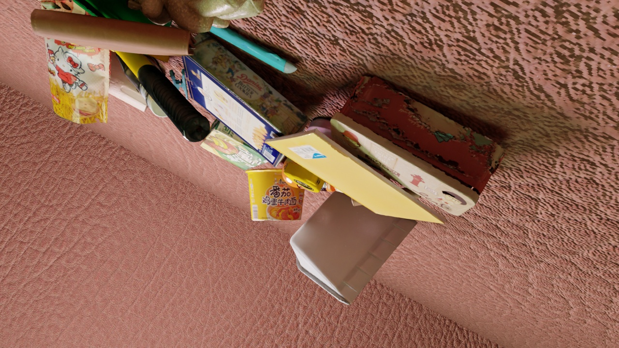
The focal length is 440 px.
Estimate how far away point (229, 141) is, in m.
0.838
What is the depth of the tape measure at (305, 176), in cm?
69.3
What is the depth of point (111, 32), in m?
0.423
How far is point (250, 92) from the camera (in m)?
0.619
